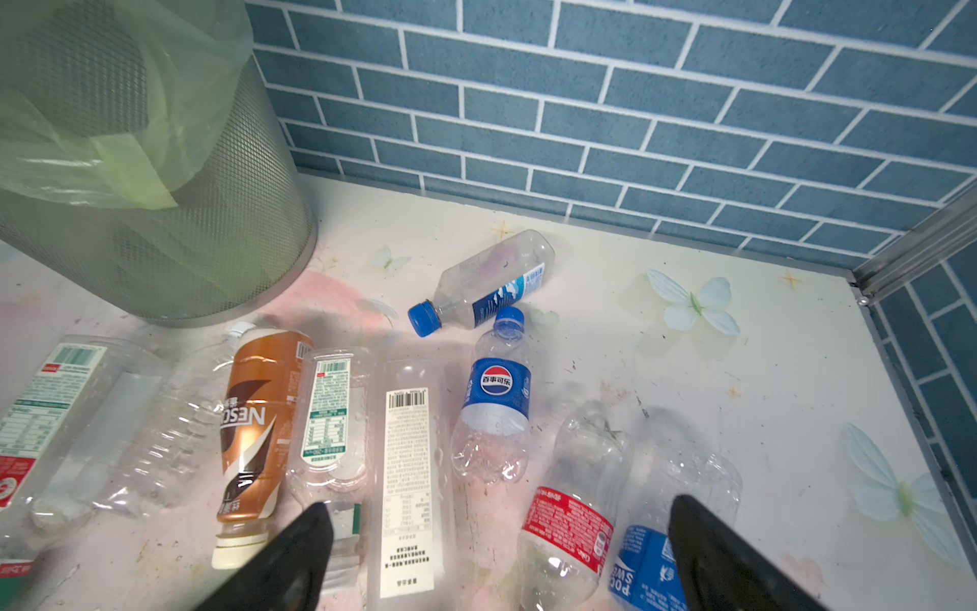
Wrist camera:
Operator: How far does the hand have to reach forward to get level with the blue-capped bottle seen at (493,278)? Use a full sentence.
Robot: The approach depth from the fingertips to the blue-capped bottle seen at (493,278) is about 0.266 metres.
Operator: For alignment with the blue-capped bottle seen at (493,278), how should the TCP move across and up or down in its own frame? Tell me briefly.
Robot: Move 0.001 metres right and 0.034 metres down.
